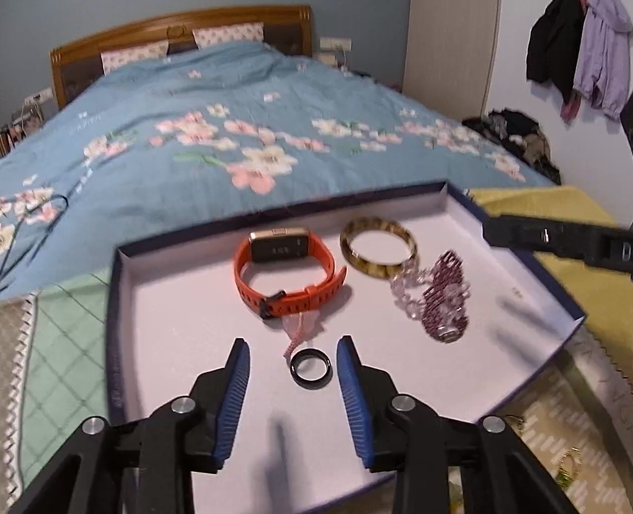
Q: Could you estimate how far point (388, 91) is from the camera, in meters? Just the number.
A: 1.101
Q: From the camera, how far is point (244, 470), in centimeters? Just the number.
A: 11.7
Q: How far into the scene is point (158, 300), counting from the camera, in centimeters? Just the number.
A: 18.8
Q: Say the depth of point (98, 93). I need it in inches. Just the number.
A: 43.4
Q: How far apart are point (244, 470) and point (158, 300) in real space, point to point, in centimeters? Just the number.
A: 12.5
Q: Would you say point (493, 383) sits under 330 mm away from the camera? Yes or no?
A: yes
